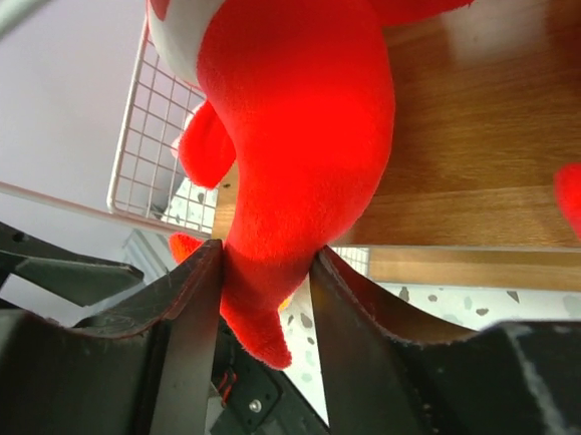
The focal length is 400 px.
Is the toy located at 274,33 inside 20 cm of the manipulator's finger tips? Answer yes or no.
yes

